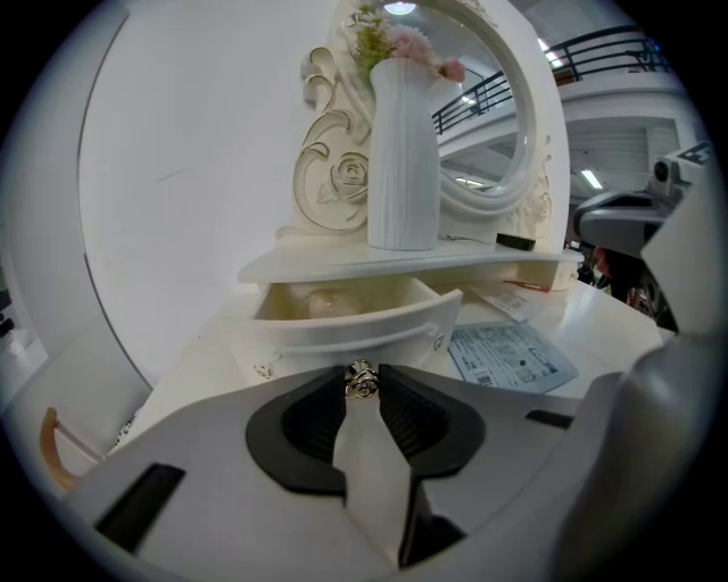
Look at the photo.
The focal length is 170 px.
### 30 centimeters: is the raised shelf at pixel (341, 264) farther than that from the camera? (yes/no)
No

### Need depth of point (393, 198) from the camera. No need to be exact.
~17 centimeters

### What's the range from the camera to point (370, 237)? No need to be exact.
~20 centimeters

### What's the additional depth of point (332, 176) compared with point (323, 269)? No need to be exact.
~7 centimeters

### Looking at this photo, what's the depth of point (406, 407)? No need to be exact.
~7 centimeters

### What's the range from the camera to point (382, 388)? No need to be exact.
~10 centimeters

